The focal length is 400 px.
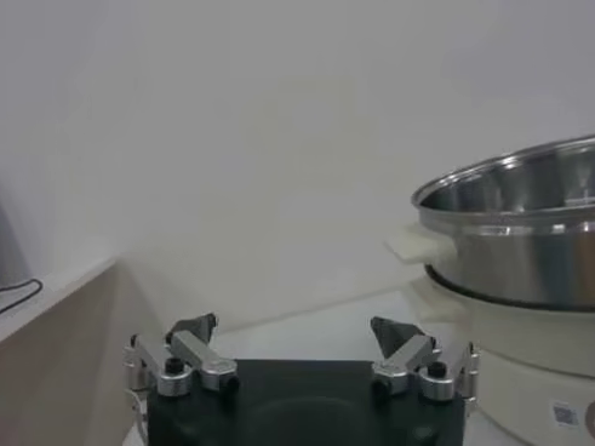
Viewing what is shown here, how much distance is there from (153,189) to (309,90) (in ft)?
1.10

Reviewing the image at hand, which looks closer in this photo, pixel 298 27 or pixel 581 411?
pixel 581 411

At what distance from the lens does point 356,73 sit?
0.67 meters

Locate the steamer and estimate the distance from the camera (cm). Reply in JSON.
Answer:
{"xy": [550, 223], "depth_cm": 27.2}

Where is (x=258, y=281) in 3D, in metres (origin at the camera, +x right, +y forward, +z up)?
(-0.075, 0.752, -0.111)

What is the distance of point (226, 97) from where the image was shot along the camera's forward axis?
2.271ft

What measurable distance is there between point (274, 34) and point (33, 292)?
547 millimetres

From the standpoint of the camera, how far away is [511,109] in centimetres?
66.5

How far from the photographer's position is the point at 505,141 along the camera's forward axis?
26.69 inches

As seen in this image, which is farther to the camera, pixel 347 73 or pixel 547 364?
pixel 347 73

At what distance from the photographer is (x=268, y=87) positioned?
26.98 inches

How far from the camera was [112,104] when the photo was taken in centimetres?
70.2

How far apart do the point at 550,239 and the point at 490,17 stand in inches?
20.01

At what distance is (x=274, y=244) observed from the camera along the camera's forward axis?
0.74 meters

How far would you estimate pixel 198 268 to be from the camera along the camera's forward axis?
751mm

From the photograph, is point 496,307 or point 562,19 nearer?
point 496,307

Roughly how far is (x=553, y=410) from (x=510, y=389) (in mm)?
35

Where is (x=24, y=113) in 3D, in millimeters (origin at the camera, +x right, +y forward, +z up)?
(-506, 710, 203)
